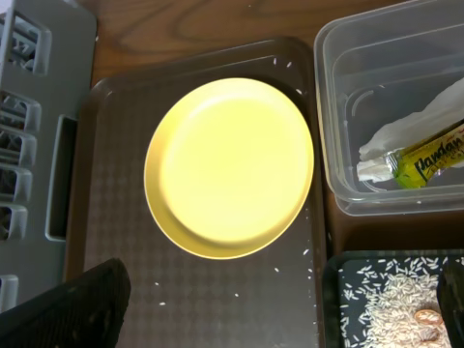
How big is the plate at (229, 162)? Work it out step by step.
Physical size ≈ 18.5 cm
Edges: (187, 251), (269, 86)
Apparent size = √((269 - 187)² + (251 - 86)²) = 184 px
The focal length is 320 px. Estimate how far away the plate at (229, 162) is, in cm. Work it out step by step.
Distance from the camera = focal length · physical size / apparent size = 320 · 18.5 / 184 = 32.2 cm
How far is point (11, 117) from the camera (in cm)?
33.0
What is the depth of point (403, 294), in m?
0.263
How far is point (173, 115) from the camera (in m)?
0.346
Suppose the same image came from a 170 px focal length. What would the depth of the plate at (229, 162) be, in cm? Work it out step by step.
Distance from the camera = focal length · physical size / apparent size = 170 · 18.5 / 184 = 17.1 cm
